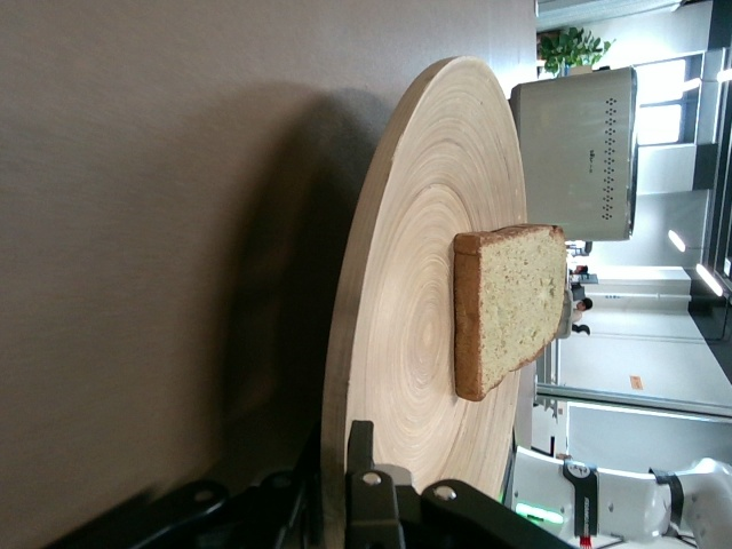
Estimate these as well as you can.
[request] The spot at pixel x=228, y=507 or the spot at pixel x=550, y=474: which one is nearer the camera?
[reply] the spot at pixel x=228, y=507
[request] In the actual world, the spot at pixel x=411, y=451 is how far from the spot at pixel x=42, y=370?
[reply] 194mm
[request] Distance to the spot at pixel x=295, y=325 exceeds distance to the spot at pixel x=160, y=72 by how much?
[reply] 58mm
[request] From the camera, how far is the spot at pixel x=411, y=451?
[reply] 244mm
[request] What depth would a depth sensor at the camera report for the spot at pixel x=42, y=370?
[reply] 89mm
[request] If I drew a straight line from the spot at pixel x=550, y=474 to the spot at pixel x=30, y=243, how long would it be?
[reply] 873mm
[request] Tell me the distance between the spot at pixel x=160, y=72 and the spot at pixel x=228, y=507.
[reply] 113mm
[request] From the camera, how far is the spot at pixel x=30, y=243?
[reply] 87mm
